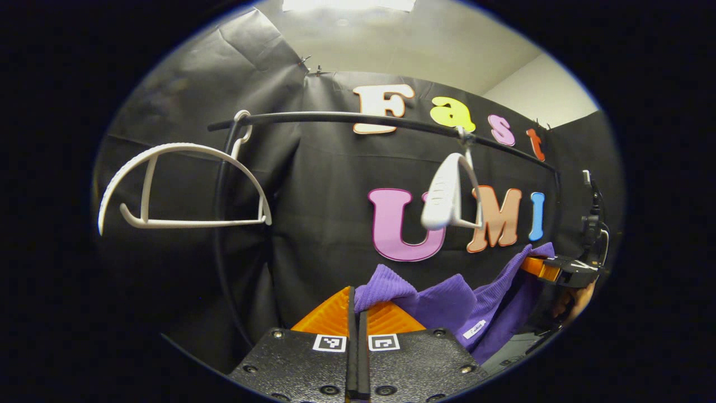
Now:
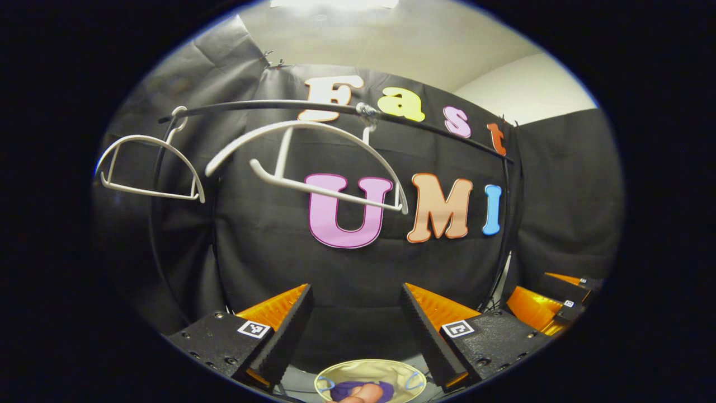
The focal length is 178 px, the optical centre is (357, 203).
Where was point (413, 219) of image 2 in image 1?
[473, 230]
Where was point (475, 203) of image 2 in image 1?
[523, 211]
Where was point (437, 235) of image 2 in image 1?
[492, 244]
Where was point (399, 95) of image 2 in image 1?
[448, 105]
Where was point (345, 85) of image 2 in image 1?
[396, 94]
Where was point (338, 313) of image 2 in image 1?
hidden
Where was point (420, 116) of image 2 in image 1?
[471, 127]
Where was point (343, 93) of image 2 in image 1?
[396, 103]
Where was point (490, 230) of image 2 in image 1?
[535, 236]
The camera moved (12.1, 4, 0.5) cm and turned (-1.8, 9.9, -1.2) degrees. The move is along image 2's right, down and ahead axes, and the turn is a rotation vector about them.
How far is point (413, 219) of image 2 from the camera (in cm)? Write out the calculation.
In image 1: (473, 230)
Lens distortion: too large to triangulate
Depth by eye ~ 62.6 cm
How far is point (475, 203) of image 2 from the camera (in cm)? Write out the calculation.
In image 1: (523, 211)
Lens distortion: too large to triangulate
Depth by eye ~ 66.6 cm
